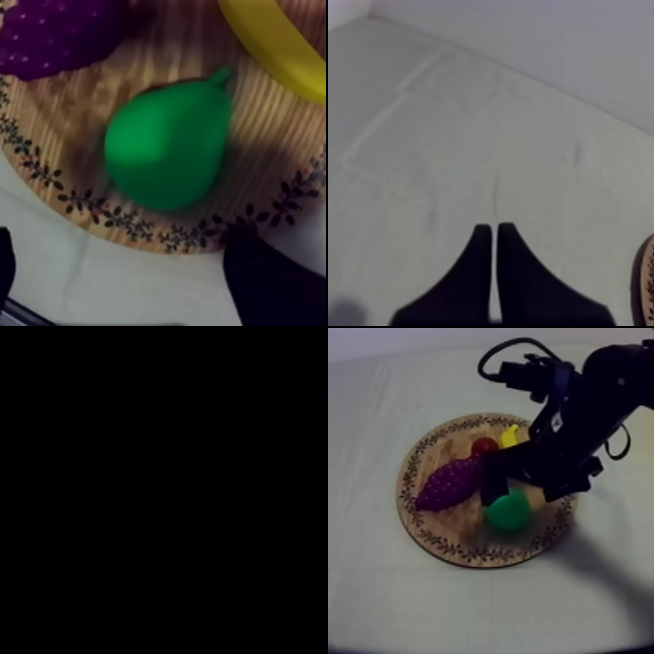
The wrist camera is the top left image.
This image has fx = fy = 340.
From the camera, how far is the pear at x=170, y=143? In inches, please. 6.5 inches
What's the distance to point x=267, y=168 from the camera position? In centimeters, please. 20.1 centimeters
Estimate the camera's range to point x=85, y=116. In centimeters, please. 23.2 centimeters
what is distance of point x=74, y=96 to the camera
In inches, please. 9.1 inches
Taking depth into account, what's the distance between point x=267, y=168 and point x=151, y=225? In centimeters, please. 8.7 centimeters
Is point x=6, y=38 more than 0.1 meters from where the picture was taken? yes
